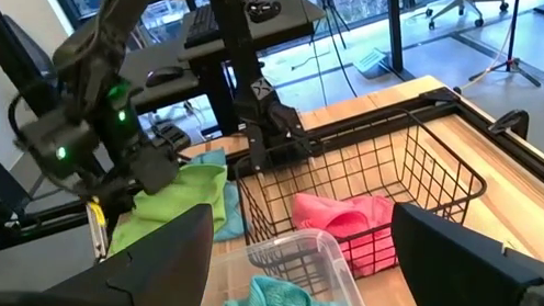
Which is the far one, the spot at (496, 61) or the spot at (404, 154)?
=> I think the spot at (496, 61).
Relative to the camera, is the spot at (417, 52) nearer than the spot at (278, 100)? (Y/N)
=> N
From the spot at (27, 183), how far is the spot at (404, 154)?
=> The distance is about 3.22 m.
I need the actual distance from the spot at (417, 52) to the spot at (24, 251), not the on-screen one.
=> Best guess: 3.22 m.
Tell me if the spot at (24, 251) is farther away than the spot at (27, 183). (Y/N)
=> N
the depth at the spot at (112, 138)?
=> It's 0.47 m away.
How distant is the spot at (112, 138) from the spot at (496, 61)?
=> I'd say 2.77 m.
